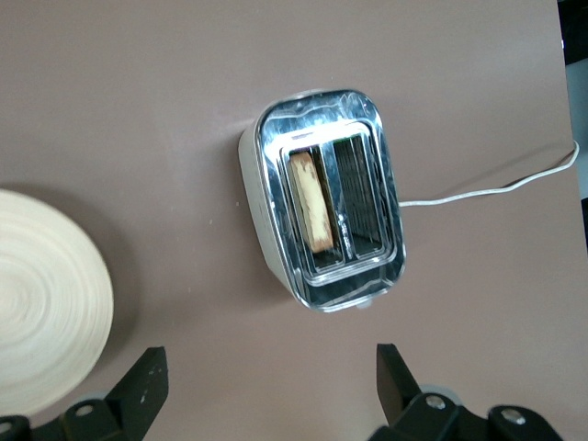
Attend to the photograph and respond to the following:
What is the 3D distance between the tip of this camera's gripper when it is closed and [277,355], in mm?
463

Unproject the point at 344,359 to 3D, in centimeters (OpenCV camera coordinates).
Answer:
(8.5, 24.5, 63.1)

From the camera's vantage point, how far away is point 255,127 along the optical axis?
0.376 meters

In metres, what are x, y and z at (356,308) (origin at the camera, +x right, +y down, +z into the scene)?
(0.105, 0.152, 0.627)

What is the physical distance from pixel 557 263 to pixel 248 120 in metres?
0.698

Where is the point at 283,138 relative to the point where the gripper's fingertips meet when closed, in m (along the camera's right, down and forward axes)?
(-0.003, -0.148, 0.212)

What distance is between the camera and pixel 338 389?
63.5cm

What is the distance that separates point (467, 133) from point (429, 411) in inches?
25.62

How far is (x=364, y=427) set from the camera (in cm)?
66.0

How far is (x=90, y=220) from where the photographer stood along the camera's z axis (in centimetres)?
50.0

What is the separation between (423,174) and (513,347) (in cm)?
42.9

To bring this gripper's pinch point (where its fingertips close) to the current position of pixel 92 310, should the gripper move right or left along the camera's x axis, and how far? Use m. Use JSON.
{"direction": "left", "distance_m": 0.264}

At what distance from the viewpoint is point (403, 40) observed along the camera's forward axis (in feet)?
1.950

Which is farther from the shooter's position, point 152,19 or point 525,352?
point 525,352

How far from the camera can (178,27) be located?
1.643ft

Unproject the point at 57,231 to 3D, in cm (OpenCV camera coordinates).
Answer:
(-30.9, 1.3, 45.6)

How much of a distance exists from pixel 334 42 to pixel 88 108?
0.378 metres

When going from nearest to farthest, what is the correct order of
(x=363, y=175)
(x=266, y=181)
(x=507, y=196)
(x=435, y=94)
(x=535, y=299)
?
(x=266, y=181), (x=363, y=175), (x=435, y=94), (x=507, y=196), (x=535, y=299)

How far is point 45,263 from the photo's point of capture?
0.463 meters

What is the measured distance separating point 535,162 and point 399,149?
12.07 inches

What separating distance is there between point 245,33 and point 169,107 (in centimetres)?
15.8

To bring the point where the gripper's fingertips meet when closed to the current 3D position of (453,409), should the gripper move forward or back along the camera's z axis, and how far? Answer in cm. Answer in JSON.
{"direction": "back", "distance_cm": 6.3}

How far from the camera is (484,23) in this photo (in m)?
0.632

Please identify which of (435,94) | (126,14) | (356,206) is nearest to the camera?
(356,206)

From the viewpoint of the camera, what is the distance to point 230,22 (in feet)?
1.701

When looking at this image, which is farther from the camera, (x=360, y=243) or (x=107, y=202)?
(x=107, y=202)
